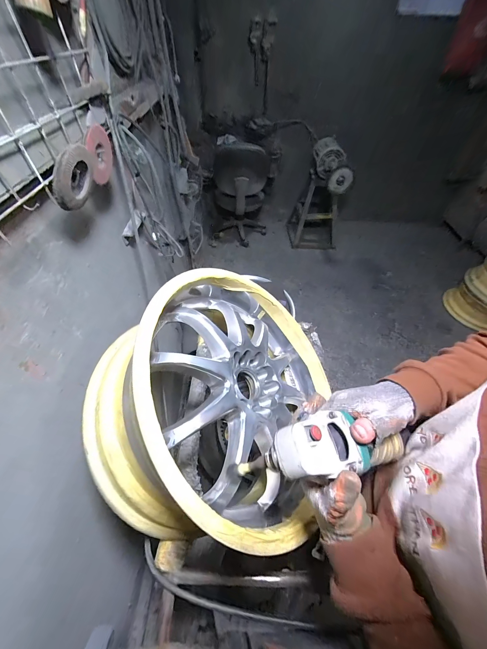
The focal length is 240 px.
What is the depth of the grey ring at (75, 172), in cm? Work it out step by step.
Opposite edges: (75, 143), (71, 211)
True size ≈ 10.8 cm
Apparent size = √((75 − 71)² + (211 − 143)²) = 68 px
Distance from the camera = focal length × true size ÷ apparent size = 240 × 10.8 ÷ 68 = 38.1 cm
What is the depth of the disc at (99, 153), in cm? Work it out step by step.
Opposite edges: (92, 125), (107, 183)
True size ≈ 11.6 cm
Apparent size = √((107 − 92)² + (183 − 125)²) = 60 px
Distance from the camera = focal length × true size ÷ apparent size = 240 × 11.6 ÷ 60 = 46.4 cm
